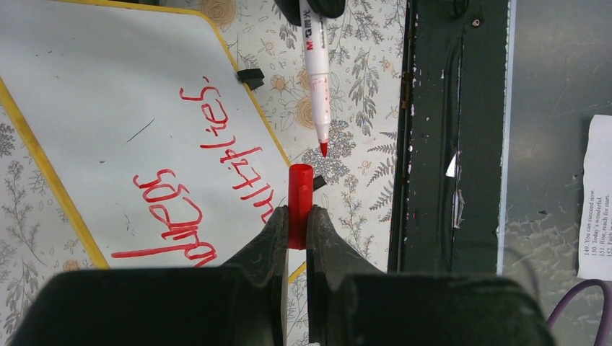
Would the whiteboard at (101,94) be more than 50 cm from the camera in this shot? -> no
camera distance: the rail at (447,144) less than the marker at (317,65)? -> no
What's the range from the camera to the sheet at (595,202)? -> around 39.3 cm
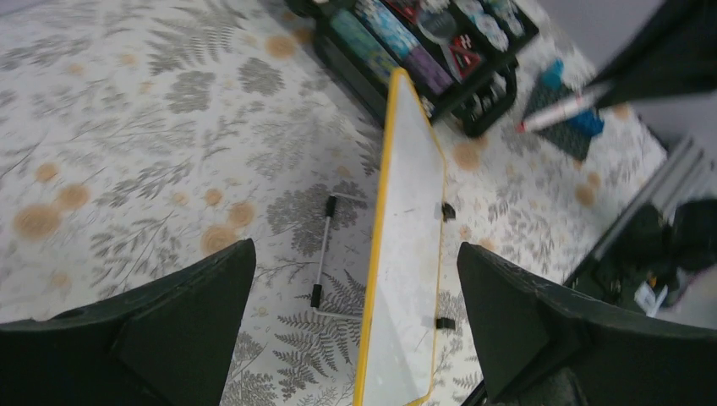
Would the surface at (152,95) be more than 25 cm from the camera in this shot? -> yes
camera distance: the surface at (177,333) less than the thin pale rod at (324,246)? -> yes
What's the range from the camera to the surface at (50,176)? -> around 39.3 cm
